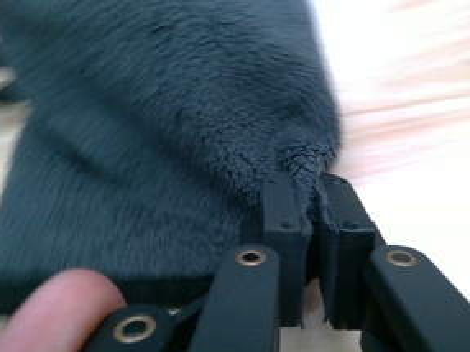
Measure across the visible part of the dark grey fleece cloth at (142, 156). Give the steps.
Physical span ~ 11.3 cm
Opposite edges: (13, 156), (334, 156)
Apparent span = 334 - 13 = 321 px
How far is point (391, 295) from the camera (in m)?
0.06
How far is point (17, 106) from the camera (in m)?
0.16
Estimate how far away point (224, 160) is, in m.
0.11
